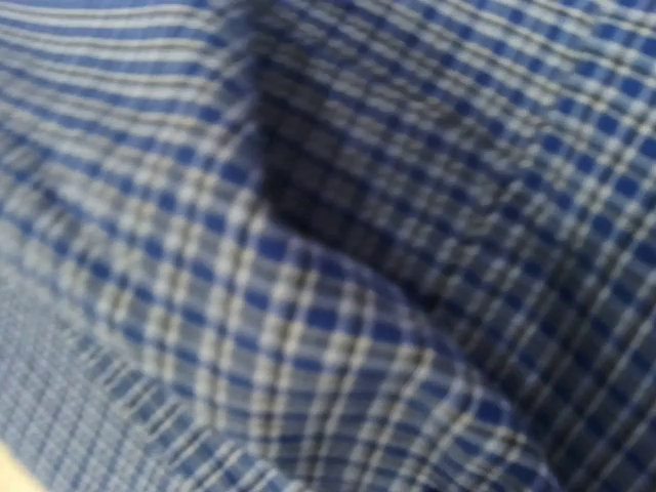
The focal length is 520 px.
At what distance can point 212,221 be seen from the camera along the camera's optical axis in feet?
0.310

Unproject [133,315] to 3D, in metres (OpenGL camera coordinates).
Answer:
(-0.037, -0.013, -0.098)

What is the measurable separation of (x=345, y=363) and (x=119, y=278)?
0.047m

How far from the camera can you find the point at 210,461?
12.0 centimetres

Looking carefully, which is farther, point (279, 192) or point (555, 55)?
point (279, 192)

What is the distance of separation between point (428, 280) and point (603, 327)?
0.036 m

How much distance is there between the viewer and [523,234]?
9.5cm

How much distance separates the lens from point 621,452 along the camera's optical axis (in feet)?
0.257

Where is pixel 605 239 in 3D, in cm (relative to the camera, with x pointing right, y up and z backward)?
(4.7, 0.1, -8.1)

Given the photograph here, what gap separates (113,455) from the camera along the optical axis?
0.142m

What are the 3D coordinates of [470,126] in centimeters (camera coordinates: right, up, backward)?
(3.0, 2.4, -10.1)

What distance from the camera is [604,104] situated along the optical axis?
0.267ft

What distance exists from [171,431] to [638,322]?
0.104 m

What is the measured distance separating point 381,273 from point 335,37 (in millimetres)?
55

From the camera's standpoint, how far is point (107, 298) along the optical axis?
98 millimetres

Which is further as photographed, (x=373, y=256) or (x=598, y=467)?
(x=373, y=256)

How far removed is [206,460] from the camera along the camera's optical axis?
4.74 inches

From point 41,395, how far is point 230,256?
0.109m

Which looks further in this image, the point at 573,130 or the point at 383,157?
the point at 383,157

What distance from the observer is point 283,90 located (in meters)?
0.116

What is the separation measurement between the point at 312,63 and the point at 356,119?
1.8cm
